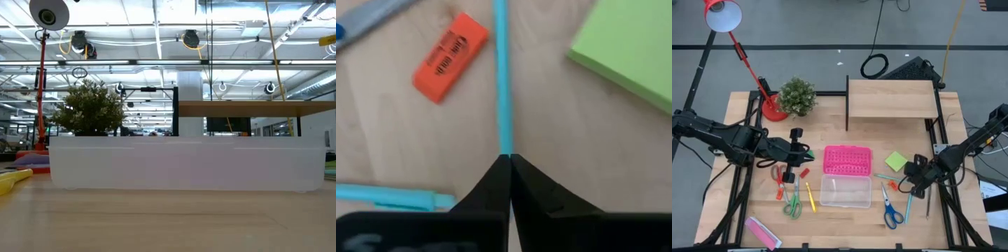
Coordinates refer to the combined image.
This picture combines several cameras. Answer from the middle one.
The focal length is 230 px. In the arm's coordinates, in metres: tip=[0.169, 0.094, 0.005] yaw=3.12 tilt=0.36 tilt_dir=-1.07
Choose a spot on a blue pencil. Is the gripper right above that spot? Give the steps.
Blue pencil: at (501, 71)
Spot straight below the gripper: (510, 156)
Offset right in the picture ≈ -0.005 m
Offset up in the picture ≈ 0.045 m
Picture right, in the arm's axes = (cos(yaw), sin(yaw)) = (cos(3.12), sin(3.12)) = (-1.000, 0.022)
Picture up, in the arm's axes = (-sin(yaw), cos(yaw)) = (-0.022, -1.000)
Move = offset right × picture right + offset up × picture up = -0.005 × (-1.000, 0.022) + 0.045 × (-0.022, -1.000) = (0.004, -0.045) m
New position = tip + move = (0.169, 0.094) + (0.004, -0.045) = (0.173, 0.049) m
Distance to move = √(0.004² + (-0.045)²) = 0.045 m
Lined up (within 0.02 m)? 0.045 ≥ 0.02, so no
